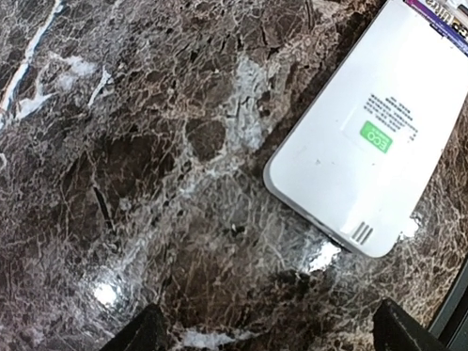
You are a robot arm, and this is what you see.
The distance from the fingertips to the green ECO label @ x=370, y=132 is 7.4 centimeters.
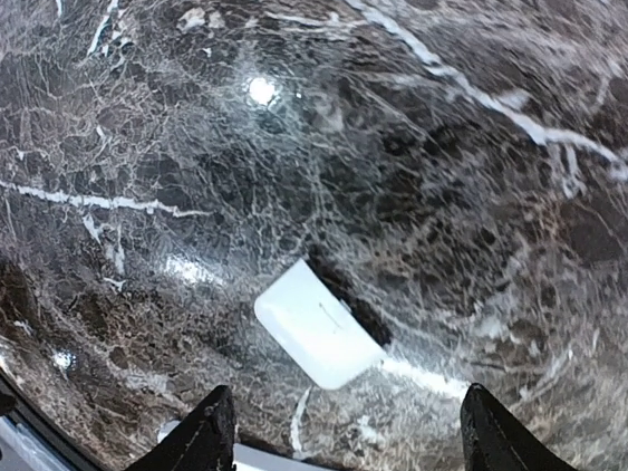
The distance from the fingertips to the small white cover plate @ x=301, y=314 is 6.6 centimeters.
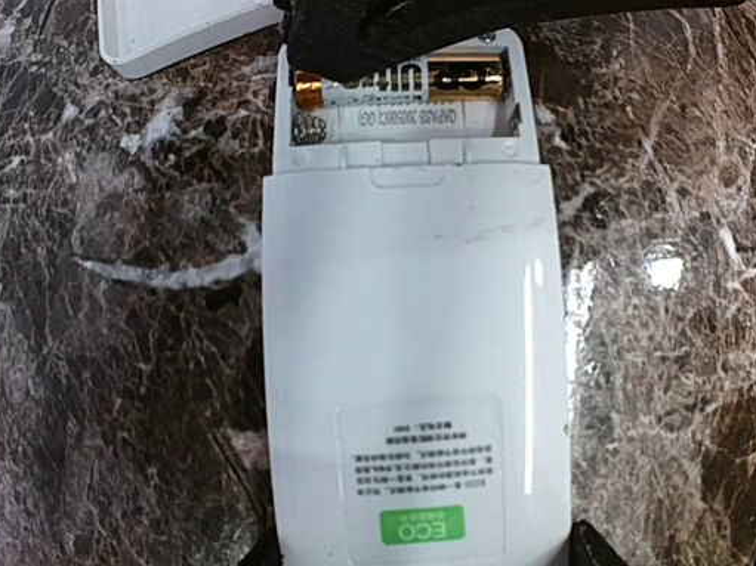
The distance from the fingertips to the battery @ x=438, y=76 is 9.6 centimeters.
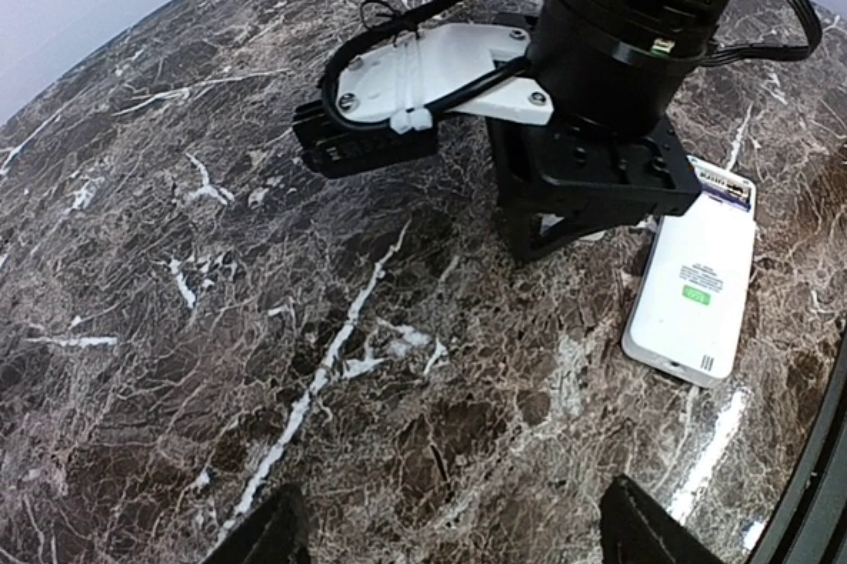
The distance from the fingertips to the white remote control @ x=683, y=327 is 15.9 centimeters.
